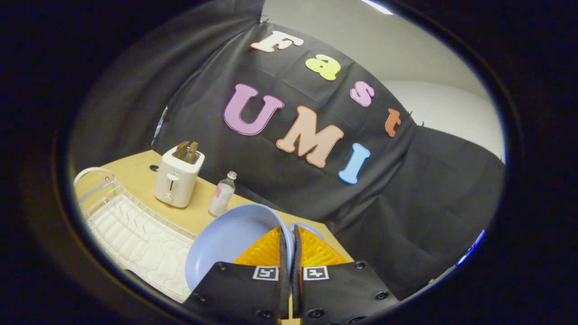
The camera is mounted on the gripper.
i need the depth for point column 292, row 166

Roughly 33.0 inches from the viewpoint.

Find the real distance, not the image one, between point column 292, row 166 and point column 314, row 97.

The distance is about 19.6 inches.

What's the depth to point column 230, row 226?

Somewhere near 8.2 inches.

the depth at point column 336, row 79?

I'd say 31.4 inches.

